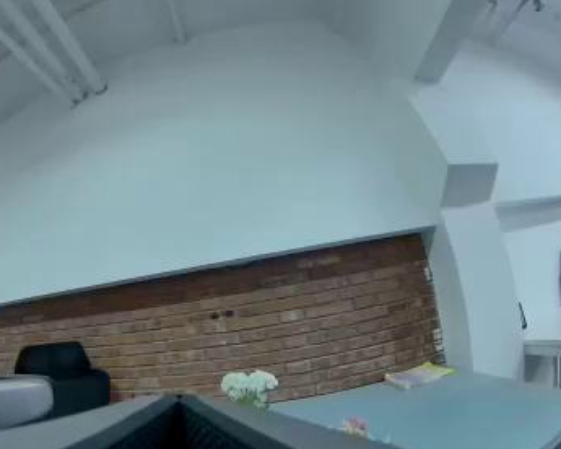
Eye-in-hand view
Estimate the camera's range to the spot at pixel [126, 174]. Use centimeters.
=> 113.9
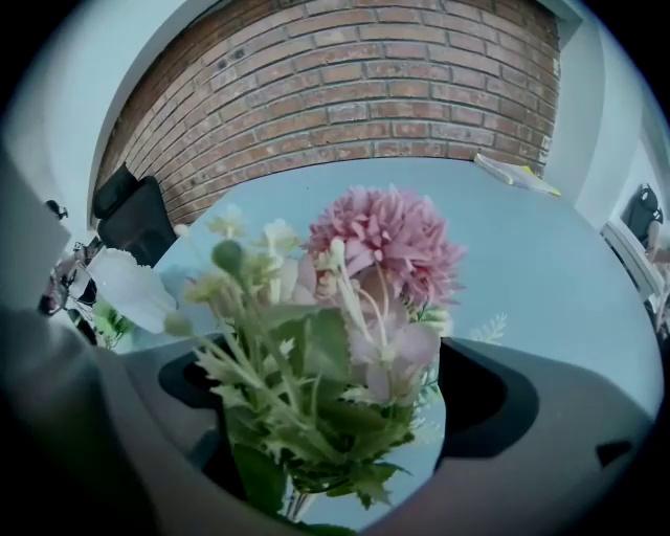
Estimate the camera's range to the spot at pixel [265, 218]. Use centimeters.
=> 28.9
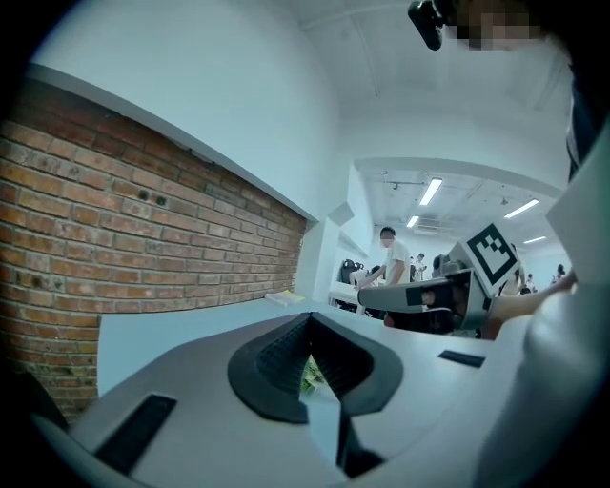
Estimate the camera's range to the spot at pixel [230, 148]. Use centimeters.
=> 48.3
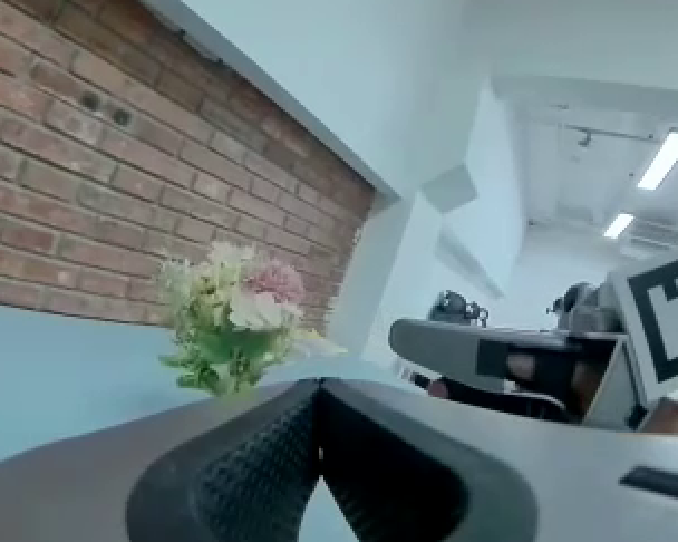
Estimate the camera's range to the spot at pixel [306, 72]. Use centimeters.
=> 76.4
